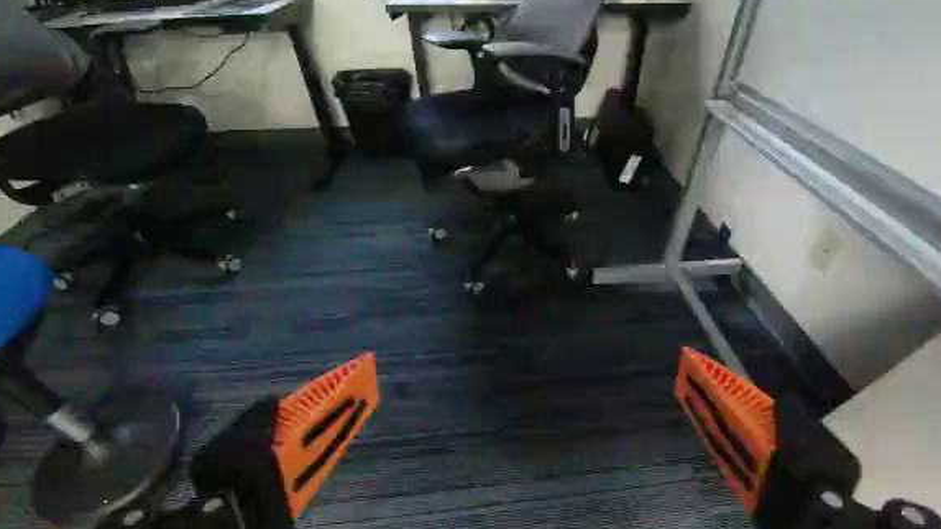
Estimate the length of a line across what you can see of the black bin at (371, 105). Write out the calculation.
Physical span ≈ 42.2 cm
Opposite edges: (371, 69), (371, 153)
Span in the image = 153 - 69 = 84 px
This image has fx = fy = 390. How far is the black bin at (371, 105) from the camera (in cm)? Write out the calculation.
Depth = focal length * physical span / span in the image = 390 * 42.2 / 84 = 195.9 cm
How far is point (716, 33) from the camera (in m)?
1.510
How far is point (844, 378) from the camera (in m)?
1.023
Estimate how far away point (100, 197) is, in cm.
112.1
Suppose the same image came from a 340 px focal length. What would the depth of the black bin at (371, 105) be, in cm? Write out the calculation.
Depth = focal length * physical span / span in the image = 340 * 42.2 / 84 = 170.8 cm
